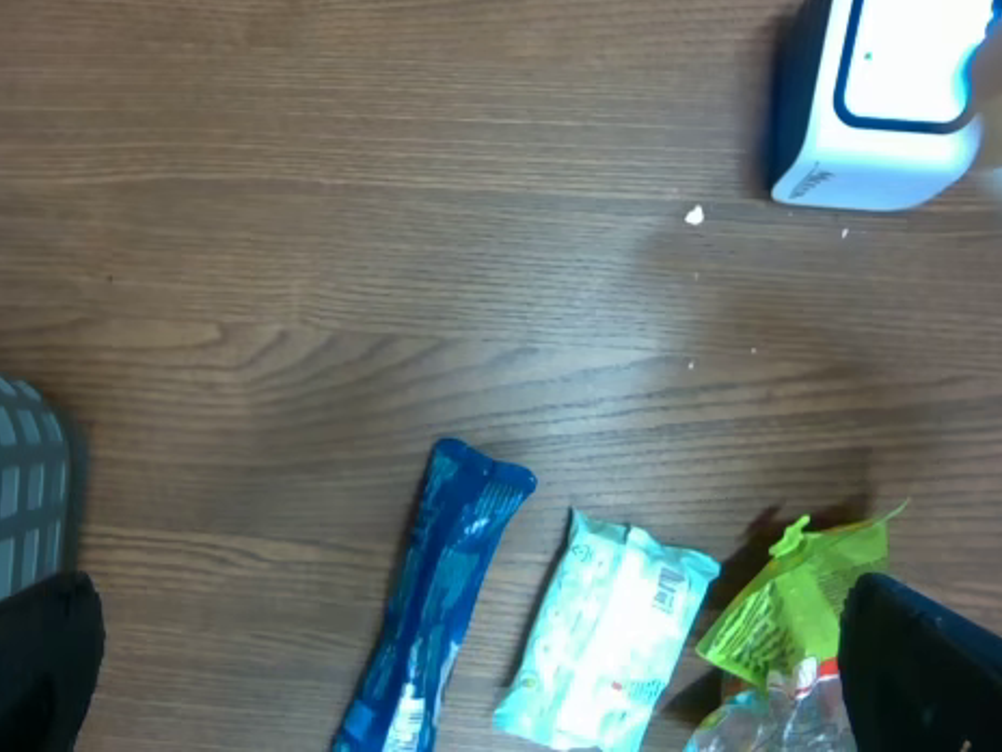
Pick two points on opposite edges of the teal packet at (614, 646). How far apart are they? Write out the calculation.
Physical size ≈ 7.5 cm
Opposite edges: (537, 616), (672, 669)
Size in the image = √((672 - 537)² + (669 - 616)²) = 145 px
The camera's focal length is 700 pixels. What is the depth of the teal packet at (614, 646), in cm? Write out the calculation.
Depth = focal length × physical size / size in the image = 700 × 7.5 / 145 = 36.2 cm
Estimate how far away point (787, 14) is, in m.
0.423
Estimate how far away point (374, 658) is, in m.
0.386
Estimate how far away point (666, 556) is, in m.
0.384
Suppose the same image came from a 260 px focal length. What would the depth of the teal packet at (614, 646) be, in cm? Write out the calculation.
Depth = focal length × physical size / size in the image = 260 × 7.5 / 145 = 13.4 cm
